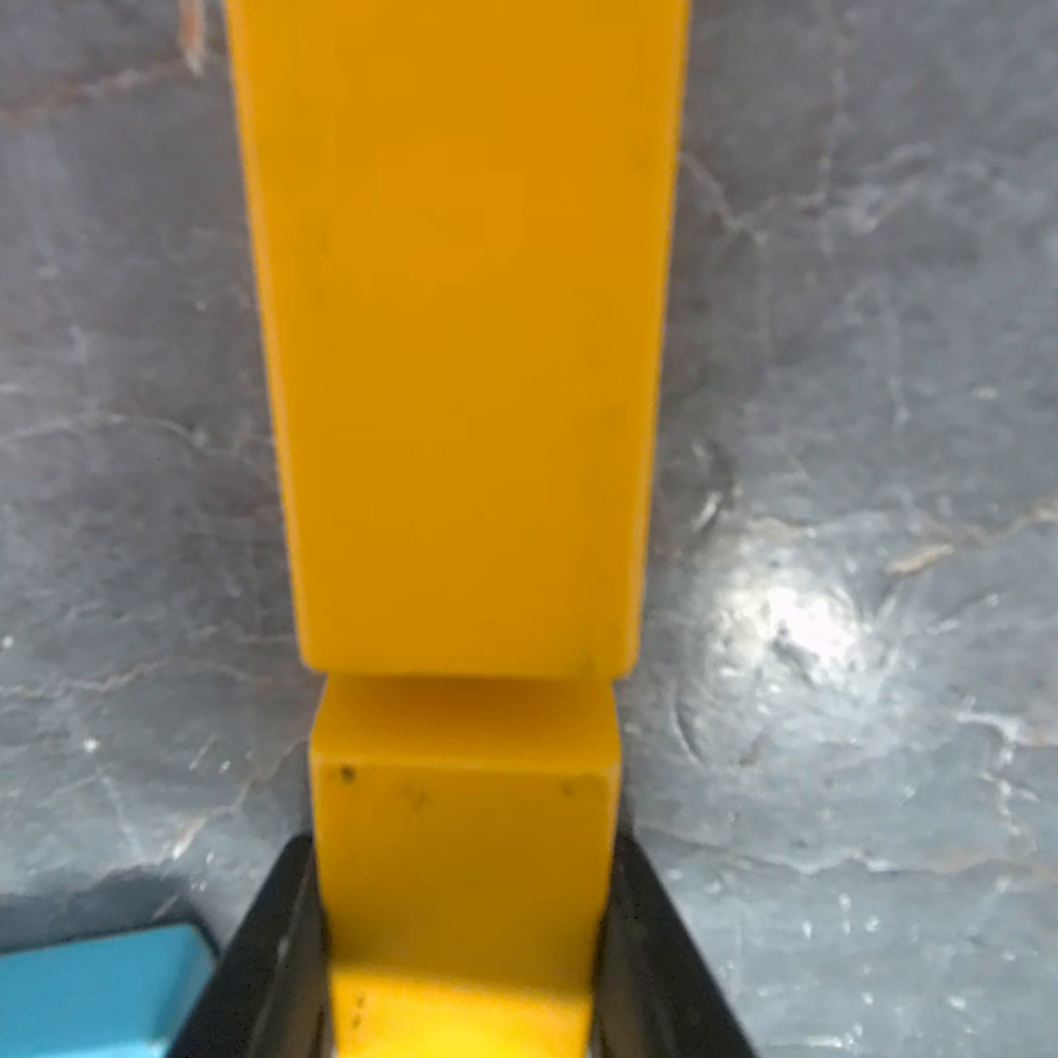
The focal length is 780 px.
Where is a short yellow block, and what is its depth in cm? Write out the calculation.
Location: (460, 804)
Edge pixels: (328, 918), (597, 921)
Span in pixels = √((597 − 328)² + (921 − 918)²) = 269 px
Actual span ≈ 2.8 cm
Depth = focal length × actual span / span in pixels = 780 × 2.8 / 269 = 8.1 cm
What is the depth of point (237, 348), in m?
0.07
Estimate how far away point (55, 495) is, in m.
0.08
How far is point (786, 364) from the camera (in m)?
0.07
